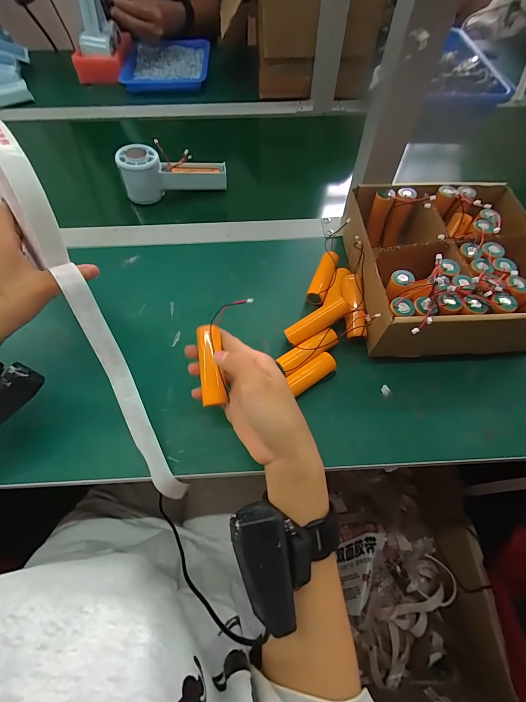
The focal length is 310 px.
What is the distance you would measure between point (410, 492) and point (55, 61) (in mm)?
1376

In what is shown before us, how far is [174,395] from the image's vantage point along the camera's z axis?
32.1cm

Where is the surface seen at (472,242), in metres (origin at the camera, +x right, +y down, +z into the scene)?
(0.216, -0.111, 0.316)

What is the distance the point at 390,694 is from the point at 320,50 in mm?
1173

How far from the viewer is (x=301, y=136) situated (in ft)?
2.05

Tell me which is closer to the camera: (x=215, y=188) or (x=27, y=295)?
(x=27, y=295)

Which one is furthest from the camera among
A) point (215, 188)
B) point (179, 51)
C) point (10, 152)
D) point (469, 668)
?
point (179, 51)

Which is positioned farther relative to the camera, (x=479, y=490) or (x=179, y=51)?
(x=179, y=51)

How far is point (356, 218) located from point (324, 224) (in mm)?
59

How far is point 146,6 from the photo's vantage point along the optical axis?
0.59m

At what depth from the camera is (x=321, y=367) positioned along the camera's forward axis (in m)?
0.31

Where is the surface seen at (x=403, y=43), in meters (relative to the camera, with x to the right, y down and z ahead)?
(0.119, -0.260, 0.259)

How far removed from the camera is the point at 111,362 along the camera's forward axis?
0.28 meters

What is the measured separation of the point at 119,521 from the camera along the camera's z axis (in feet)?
1.31

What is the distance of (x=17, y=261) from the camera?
251mm

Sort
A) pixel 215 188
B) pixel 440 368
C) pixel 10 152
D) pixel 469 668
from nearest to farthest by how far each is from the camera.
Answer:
pixel 10 152 → pixel 440 368 → pixel 215 188 → pixel 469 668

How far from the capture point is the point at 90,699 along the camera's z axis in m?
0.15

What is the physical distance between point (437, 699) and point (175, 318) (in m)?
0.79

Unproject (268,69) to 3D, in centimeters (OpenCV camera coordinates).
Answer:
(1.1, -52.6, 57.4)

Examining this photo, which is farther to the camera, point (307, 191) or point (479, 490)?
point (307, 191)

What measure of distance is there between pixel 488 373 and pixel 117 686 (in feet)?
1.27

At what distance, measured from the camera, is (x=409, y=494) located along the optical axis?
766mm

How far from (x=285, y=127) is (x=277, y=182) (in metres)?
0.11
